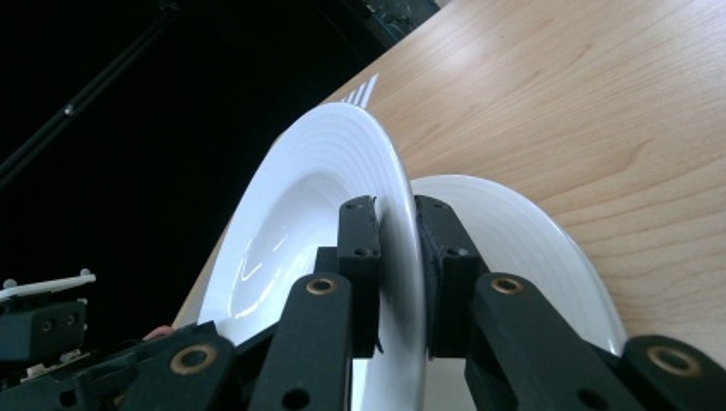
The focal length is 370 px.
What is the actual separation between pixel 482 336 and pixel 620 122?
171 millimetres

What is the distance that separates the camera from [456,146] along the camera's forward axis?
27.6 cm

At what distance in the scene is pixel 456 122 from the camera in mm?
294

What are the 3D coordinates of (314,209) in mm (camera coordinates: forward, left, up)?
(204, 26, -2)

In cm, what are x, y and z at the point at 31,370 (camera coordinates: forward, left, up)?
(21.2, 18.9, -9.4)

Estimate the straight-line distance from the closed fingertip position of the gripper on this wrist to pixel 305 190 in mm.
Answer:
102

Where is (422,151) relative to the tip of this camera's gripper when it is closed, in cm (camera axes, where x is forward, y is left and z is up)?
(19.6, -4.1, 5.4)

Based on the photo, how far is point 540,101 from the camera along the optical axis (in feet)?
0.779

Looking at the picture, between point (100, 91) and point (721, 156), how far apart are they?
4.575 feet

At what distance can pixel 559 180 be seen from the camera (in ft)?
0.637

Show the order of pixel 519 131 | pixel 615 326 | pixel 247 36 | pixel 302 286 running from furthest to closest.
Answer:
pixel 247 36 > pixel 519 131 > pixel 615 326 > pixel 302 286

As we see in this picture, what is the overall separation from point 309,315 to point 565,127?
20.3 centimetres

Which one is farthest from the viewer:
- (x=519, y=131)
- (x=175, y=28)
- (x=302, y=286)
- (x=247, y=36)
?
(x=247, y=36)

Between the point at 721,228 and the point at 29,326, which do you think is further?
the point at 29,326

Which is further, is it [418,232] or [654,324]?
[654,324]

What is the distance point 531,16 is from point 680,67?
0.484 ft

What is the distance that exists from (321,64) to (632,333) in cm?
152.6

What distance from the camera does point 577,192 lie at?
182 millimetres

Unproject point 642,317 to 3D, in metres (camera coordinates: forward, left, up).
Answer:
(0.135, -0.103, -0.041)

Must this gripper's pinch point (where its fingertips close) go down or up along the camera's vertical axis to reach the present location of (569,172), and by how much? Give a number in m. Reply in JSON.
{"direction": "up", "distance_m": 0.026}

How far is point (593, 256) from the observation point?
0.160 m

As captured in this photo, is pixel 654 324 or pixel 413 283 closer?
pixel 413 283

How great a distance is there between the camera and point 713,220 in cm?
13.5

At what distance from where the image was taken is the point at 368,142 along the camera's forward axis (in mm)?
135

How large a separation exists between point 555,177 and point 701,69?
0.077 metres

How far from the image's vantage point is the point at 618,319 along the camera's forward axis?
0.450 ft

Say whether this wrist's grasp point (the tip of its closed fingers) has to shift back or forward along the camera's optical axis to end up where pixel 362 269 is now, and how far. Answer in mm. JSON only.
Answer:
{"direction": "back", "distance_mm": 35}
